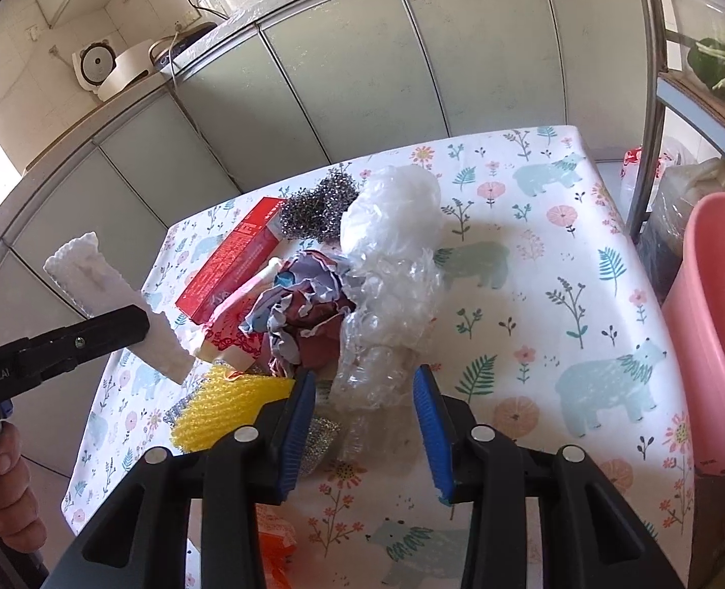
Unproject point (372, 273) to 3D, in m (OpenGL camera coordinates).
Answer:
(0.005, 0.010, -0.153)

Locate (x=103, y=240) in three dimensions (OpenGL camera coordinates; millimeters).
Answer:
(-629, 133, -559)

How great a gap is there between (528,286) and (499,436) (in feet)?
0.378

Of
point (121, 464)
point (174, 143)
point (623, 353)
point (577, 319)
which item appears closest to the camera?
point (623, 353)

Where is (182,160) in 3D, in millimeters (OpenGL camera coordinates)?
(-580, 433, -820)

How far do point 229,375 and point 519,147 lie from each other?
285mm

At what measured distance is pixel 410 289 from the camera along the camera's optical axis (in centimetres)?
14.6

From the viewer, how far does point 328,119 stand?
853mm

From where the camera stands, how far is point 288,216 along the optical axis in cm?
23.7

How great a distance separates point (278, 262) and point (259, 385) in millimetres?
86

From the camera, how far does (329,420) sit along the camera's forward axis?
0.459 ft

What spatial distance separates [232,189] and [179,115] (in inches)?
14.24

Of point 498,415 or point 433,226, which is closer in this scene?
point 498,415

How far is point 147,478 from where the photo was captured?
0.055 metres

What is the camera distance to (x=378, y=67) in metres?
0.703

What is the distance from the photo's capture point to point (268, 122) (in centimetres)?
86.5

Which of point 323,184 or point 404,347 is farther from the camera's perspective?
point 323,184

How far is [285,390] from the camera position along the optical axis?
0.476ft

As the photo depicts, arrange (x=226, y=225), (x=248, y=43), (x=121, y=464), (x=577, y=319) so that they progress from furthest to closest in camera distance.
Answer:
(x=248, y=43) > (x=226, y=225) > (x=121, y=464) > (x=577, y=319)

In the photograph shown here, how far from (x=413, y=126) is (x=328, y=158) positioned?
0.302m

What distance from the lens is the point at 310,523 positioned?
0.420 feet
